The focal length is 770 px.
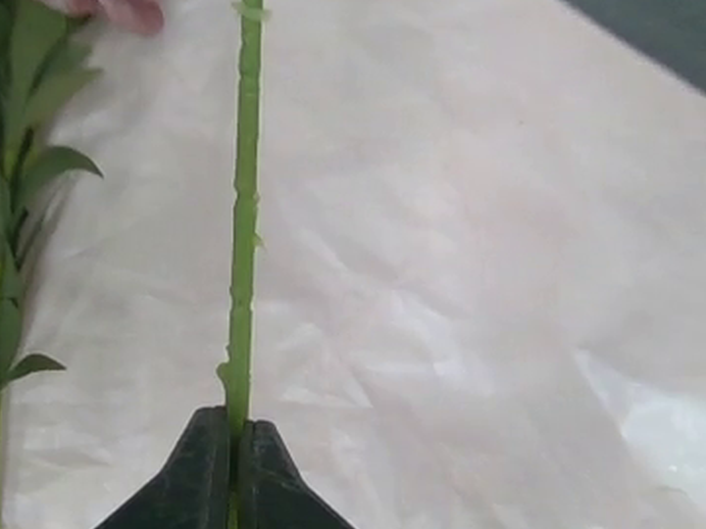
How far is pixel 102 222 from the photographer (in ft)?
0.80

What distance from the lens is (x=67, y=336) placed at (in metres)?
0.24

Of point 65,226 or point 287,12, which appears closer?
point 65,226

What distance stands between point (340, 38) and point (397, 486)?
0.504 feet

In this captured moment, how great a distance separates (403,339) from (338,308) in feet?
0.08

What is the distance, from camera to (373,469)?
0.26 meters

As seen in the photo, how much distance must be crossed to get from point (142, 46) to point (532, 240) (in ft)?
0.48

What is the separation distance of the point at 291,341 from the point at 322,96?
8.3 centimetres

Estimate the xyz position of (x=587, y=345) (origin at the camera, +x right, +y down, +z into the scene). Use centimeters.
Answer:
(8.2, 2.9, 28.2)

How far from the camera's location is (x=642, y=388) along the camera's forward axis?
0.28 m

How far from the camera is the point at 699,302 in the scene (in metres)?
0.29

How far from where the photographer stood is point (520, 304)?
0.28 m

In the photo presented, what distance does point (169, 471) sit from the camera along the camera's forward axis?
0.11m

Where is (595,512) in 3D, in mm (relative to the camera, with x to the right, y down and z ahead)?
(85, 88, 276)

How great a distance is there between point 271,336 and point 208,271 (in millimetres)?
30

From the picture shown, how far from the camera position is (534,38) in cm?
28.6

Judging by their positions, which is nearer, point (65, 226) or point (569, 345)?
point (65, 226)

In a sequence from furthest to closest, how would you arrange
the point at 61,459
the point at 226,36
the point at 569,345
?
1. the point at 569,345
2. the point at 226,36
3. the point at 61,459

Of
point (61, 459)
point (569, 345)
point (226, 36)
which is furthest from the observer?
point (569, 345)

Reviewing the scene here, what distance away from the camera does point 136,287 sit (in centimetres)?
24.5

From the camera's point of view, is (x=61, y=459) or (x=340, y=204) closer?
(x=61, y=459)

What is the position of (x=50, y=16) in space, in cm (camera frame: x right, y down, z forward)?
(-8.6, -7.1, 21.7)

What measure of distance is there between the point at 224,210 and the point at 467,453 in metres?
0.12
